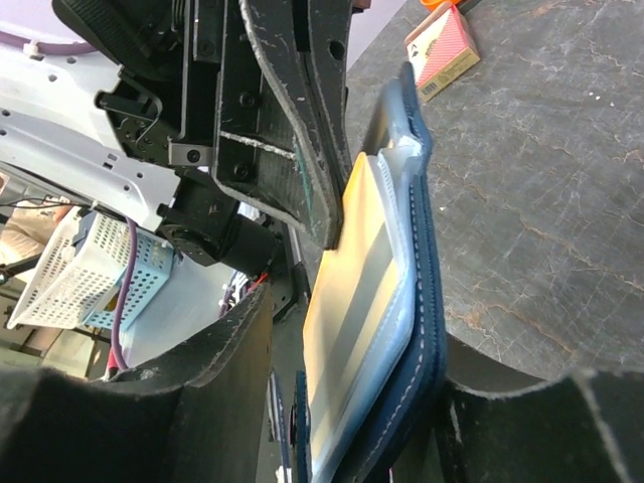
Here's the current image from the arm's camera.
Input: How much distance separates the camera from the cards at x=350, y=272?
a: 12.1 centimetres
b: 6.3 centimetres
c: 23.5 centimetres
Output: a: 12.1 centimetres
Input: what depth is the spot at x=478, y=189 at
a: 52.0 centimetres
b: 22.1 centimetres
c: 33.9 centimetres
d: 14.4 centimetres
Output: c: 33.9 centimetres
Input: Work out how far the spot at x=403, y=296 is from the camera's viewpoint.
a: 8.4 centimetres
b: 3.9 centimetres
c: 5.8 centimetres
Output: a: 8.4 centimetres
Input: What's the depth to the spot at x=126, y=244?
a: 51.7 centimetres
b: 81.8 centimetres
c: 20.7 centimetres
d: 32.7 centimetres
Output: b: 81.8 centimetres
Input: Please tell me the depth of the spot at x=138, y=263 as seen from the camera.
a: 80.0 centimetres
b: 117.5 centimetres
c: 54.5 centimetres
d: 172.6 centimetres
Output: a: 80.0 centimetres
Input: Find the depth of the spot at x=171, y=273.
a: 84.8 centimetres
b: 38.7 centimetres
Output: a: 84.8 centimetres
